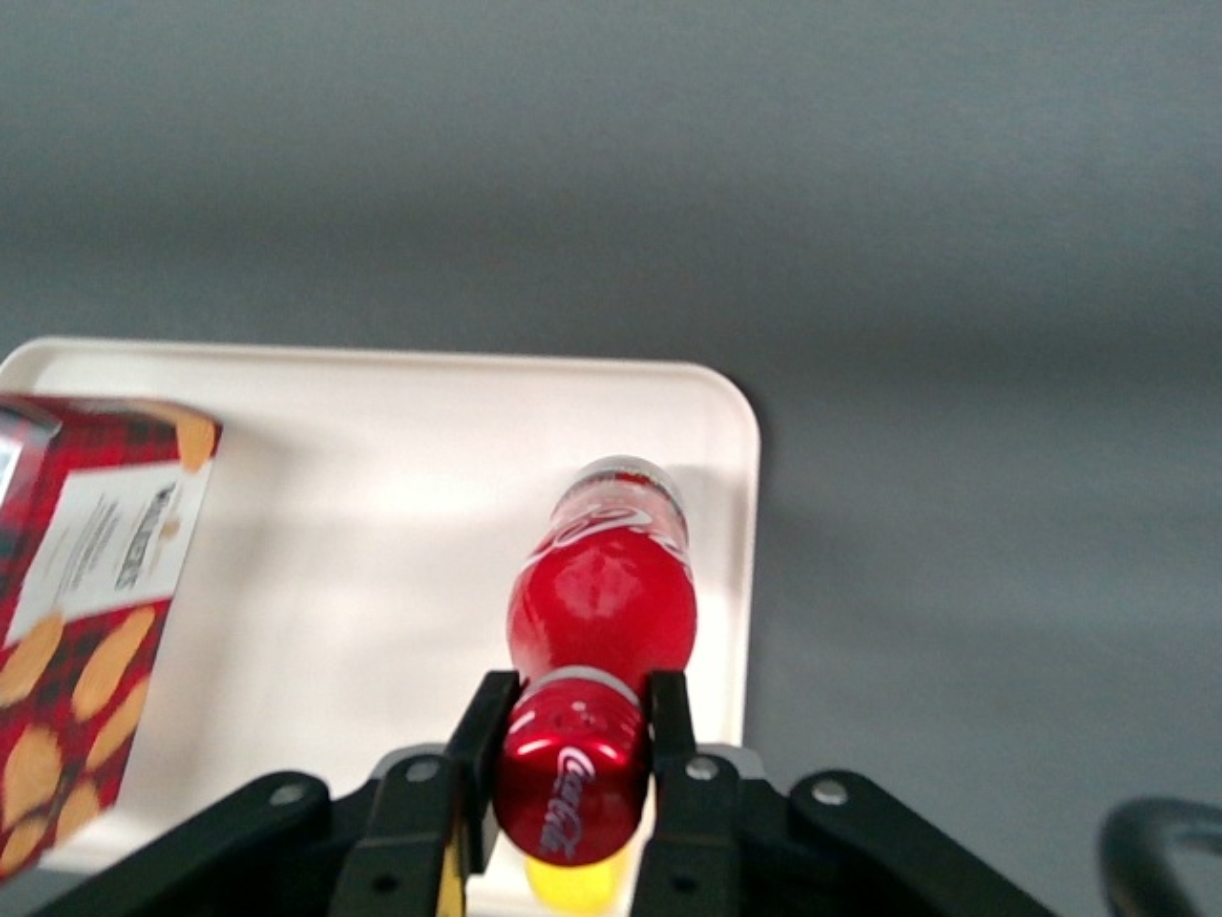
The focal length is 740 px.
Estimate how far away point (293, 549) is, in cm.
36.0
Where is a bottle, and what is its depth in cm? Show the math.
Pixel: (604, 597)
Endpoints: (511, 654), (682, 668)
Span in the image = sqrt((682 - 511)^2 + (668 - 654)^2) = 172 px
Actual span: about 4.0 cm
Distance from the camera = focal length * actual span / span in the image = 740 * 4.0 / 172 = 17.2 cm
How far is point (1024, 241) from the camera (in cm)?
32.2
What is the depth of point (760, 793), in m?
0.106
